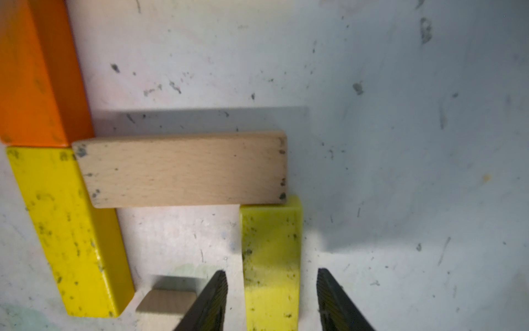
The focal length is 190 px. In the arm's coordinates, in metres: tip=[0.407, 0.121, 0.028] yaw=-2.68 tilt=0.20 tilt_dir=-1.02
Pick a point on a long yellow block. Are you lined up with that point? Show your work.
Long yellow block: pixel (71, 228)
Spot straight below the gripper: (268, 277)
Offset right in the picture ≈ -0.094 m
Offset up in the picture ≈ 0.024 m
Picture right, in the arm's axes = (cos(yaw), sin(yaw)) = (cos(-2.68), sin(-2.68)) = (-0.895, -0.445)
Picture up, in the arm's axes = (-sin(yaw), cos(yaw)) = (0.445, -0.895)
Move = offset right × picture right + offset up × picture up = -0.094 × (-0.895, -0.445) + 0.024 × (0.445, -0.895) = (0.095, 0.020) m
Target = tip + move = (0.407, 0.121) + (0.095, 0.020) = (0.502, 0.141) m
Length of the move = √(0.095² + 0.020²) = 0.097 m
Lined up (within 0.02 m)? 0.097 ≥ 0.02, so no
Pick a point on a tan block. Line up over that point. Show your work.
Tan block: pixel (182, 169)
Spot straight below the gripper: (268, 277)
Offset right in the picture ≈ -0.037 m
Offset up in the picture ≈ 0.053 m
Picture right, in the arm's axes = (cos(yaw), sin(yaw)) = (cos(-2.68), sin(-2.68)) = (-0.895, -0.445)
Picture up, in the arm's axes = (-sin(yaw), cos(yaw)) = (0.445, -0.895)
Move = offset right × picture right + offset up × picture up = -0.037 × (-0.895, -0.445) + 0.053 × (0.445, -0.895) = (0.057, -0.031) m
Target = tip + move = (0.407, 0.121) + (0.057, -0.031) = (0.464, 0.090) m
Length of the move = √(0.057² + (-0.031)²) = 0.065 m
Lined up to begin with (within 0.02 m)? 0.065 ≥ 0.02, so no
